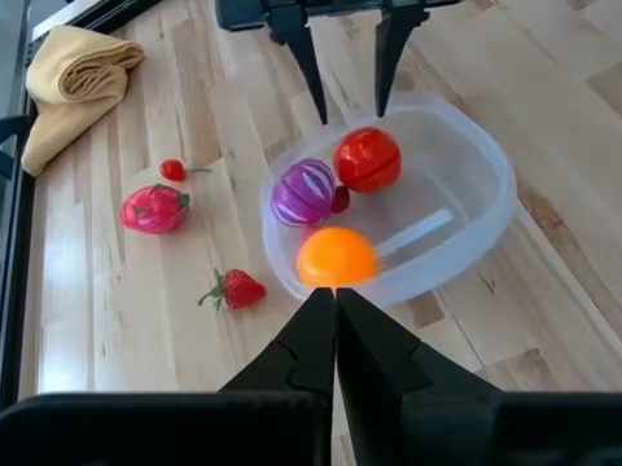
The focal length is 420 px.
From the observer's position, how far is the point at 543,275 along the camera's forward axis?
0.279 meters

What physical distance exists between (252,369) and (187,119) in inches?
18.60

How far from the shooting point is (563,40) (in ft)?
1.157

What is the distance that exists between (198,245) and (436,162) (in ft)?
0.743

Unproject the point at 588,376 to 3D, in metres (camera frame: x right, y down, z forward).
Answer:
(0.163, 0.084, 0.246)

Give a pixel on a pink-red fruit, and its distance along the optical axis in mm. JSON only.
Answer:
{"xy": [154, 206], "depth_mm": 392}

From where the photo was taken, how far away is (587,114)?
31.6cm

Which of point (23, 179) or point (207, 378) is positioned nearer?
point (207, 378)

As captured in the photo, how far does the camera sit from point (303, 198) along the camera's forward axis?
0.306m

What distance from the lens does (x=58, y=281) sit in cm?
44.9

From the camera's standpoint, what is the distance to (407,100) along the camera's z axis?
0.375 meters

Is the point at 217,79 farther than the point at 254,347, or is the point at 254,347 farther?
the point at 217,79

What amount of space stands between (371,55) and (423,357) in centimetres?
41.2

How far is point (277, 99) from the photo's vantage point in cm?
44.9

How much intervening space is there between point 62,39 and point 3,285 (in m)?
0.372

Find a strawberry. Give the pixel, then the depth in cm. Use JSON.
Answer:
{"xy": [237, 290], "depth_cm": 34.0}

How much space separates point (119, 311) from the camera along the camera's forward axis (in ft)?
1.306

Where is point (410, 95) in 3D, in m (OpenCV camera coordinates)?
(0.089, -0.125, 0.381)

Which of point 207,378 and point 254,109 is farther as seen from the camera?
point 254,109
